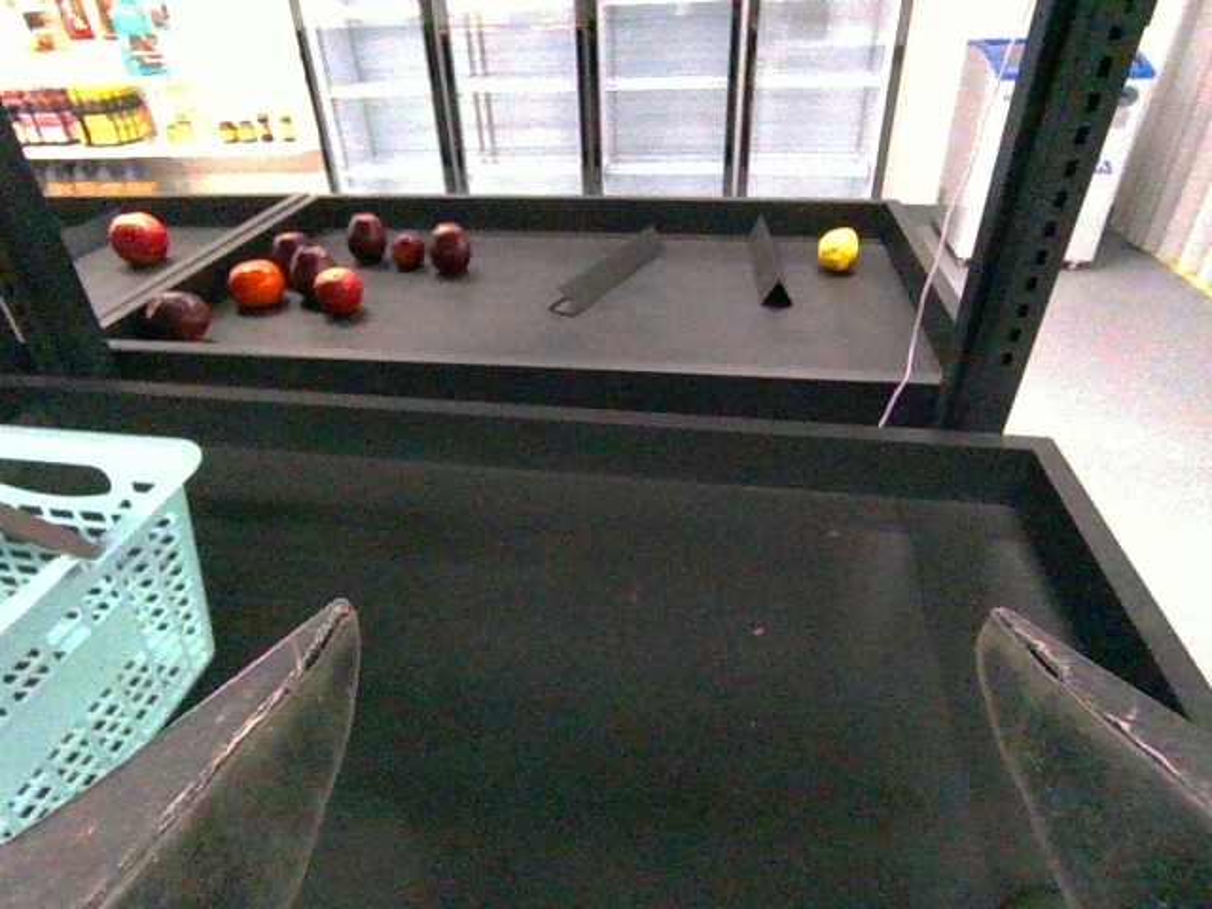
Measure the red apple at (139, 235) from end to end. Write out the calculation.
True span ≈ 10.3 cm
Endpoints: (139, 213), (139, 266)
Span in the image = 266 − 213 = 53 px
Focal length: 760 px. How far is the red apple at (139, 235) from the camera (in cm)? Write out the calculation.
Depth = focal length × true span ÷ span in the image = 760 × 10.3 ÷ 53 = 147.7 cm
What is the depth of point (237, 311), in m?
1.250
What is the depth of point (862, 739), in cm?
54.7
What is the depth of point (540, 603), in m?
0.671
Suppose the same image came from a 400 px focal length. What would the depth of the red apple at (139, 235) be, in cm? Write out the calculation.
Depth = focal length × true span ÷ span in the image = 400 × 10.3 ÷ 53 = 77.7 cm
